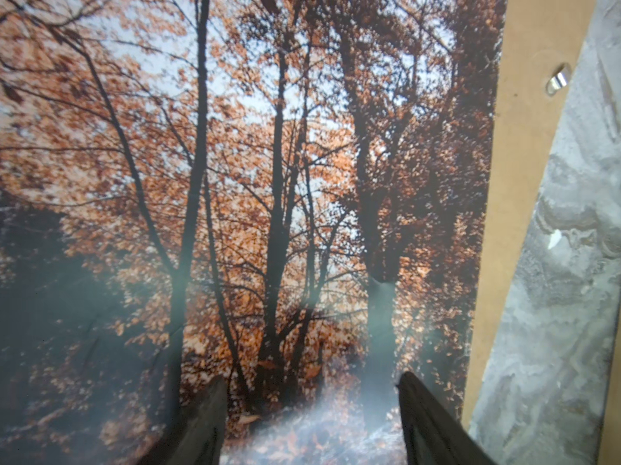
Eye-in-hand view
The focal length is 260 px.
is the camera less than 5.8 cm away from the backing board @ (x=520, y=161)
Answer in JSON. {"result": false}
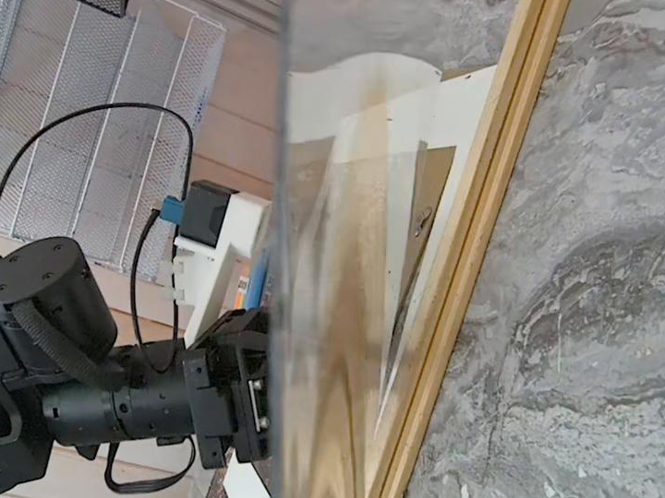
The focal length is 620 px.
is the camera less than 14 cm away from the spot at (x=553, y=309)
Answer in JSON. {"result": false}
